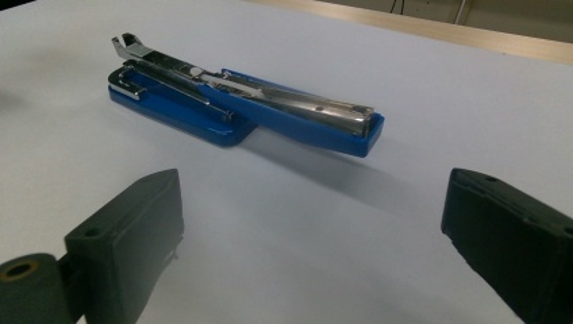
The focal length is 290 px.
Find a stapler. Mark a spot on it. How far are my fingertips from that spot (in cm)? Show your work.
Where the fingertips would meet: pixel (309, 184), depth ≈ 11.2 cm
Stapler: pixel (215, 104), depth ≈ 18.9 cm
Ahead = object depth - fingertip depth = 18.9 - 11.2 = 7.7 cm
Right of the fingertips ≈ -5.4 cm
Down from the fingertips ≈ -4.6 cm
Distance = √(ahead² + right² + down²) = √(7.7² + (-5.4)² + (-4.6)²) = 10.5 cm
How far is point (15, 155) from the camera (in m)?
0.19
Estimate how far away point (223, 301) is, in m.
0.12
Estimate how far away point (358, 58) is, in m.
0.26
